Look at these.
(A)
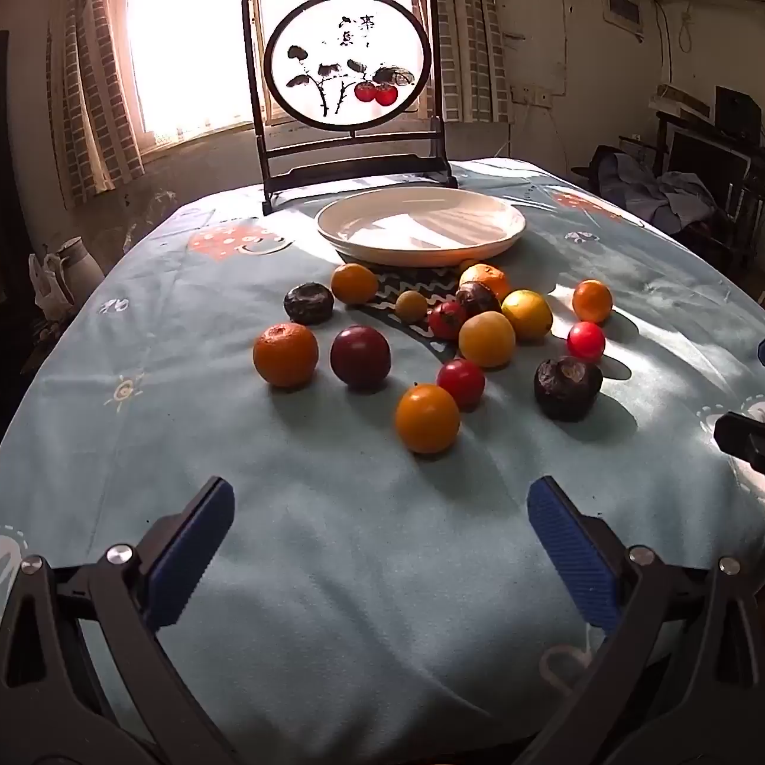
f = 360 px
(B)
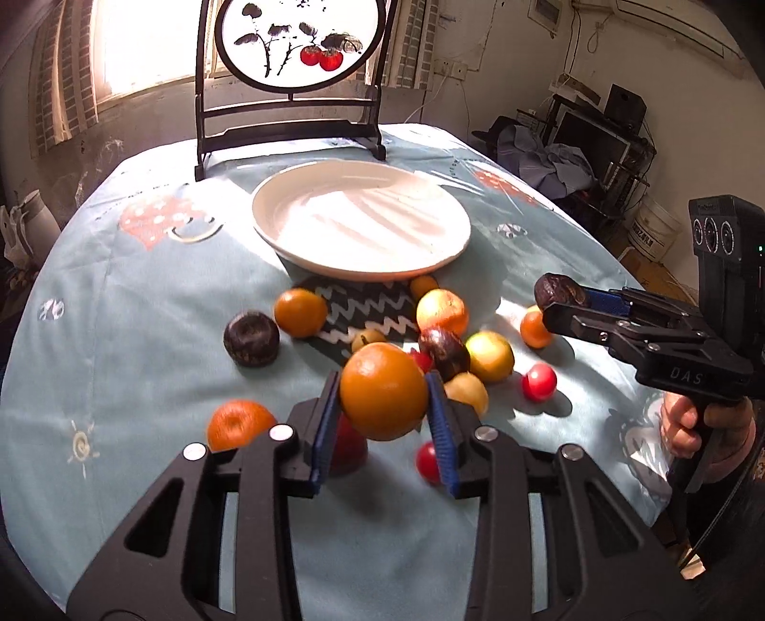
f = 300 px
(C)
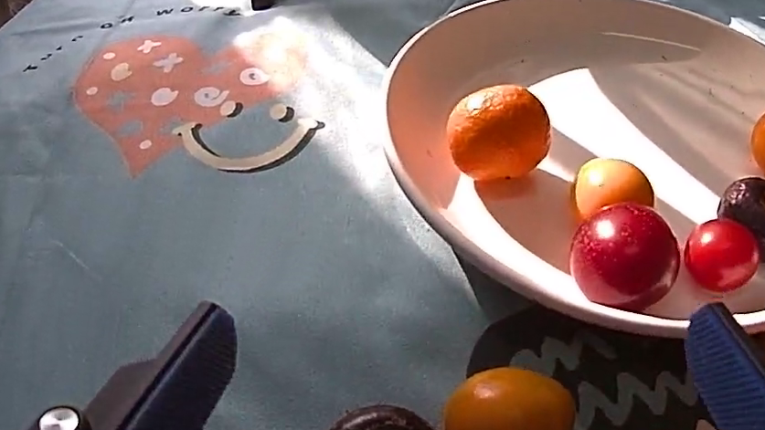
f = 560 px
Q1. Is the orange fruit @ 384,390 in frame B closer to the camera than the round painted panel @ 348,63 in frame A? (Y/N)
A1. Y

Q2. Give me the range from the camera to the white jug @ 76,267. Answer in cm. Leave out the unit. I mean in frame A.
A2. 74

